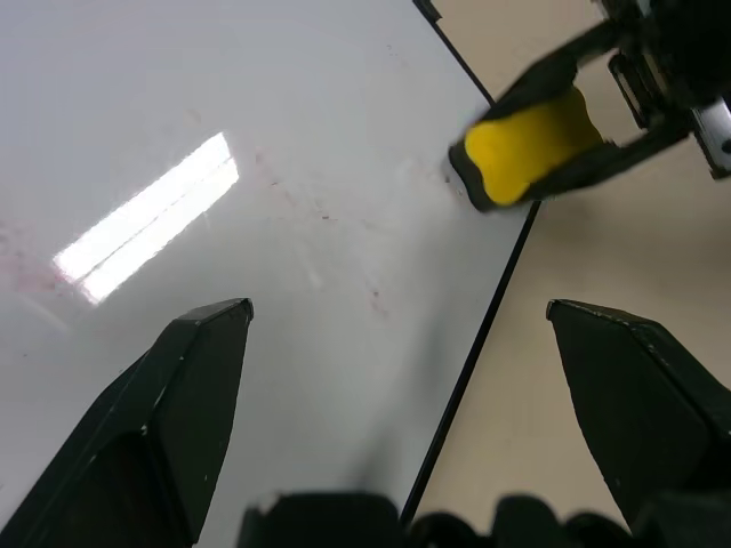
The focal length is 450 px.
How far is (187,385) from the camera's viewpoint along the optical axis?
68mm

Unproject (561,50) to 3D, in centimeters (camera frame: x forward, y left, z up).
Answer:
(17.8, -7.8, 9.0)

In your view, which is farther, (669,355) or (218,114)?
(218,114)

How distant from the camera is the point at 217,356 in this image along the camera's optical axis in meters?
0.080

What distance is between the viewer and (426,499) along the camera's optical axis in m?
0.154

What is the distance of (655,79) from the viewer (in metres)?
0.158

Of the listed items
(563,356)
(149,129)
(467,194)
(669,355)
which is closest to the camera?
(669,355)

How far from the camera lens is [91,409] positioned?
0.208 ft

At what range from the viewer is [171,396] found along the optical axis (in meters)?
0.063

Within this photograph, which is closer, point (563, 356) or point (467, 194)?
point (563, 356)

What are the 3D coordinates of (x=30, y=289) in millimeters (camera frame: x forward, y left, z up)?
(112, 84, -4)

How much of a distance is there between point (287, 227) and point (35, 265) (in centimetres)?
7.2

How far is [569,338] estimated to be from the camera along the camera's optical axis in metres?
0.098

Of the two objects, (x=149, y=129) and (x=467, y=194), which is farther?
(x=467, y=194)

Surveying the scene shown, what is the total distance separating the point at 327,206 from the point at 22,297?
0.317ft

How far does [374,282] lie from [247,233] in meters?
0.052

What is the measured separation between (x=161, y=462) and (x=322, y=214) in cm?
11.6

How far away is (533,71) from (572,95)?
21 mm

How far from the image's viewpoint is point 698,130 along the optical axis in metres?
0.154

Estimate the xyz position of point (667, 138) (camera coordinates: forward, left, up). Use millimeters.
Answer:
(168, -114, 52)

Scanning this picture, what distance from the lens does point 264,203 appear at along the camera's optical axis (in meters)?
0.153

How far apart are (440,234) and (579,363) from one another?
11.2 centimetres

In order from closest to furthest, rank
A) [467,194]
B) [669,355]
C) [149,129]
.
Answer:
1. [669,355]
2. [149,129]
3. [467,194]
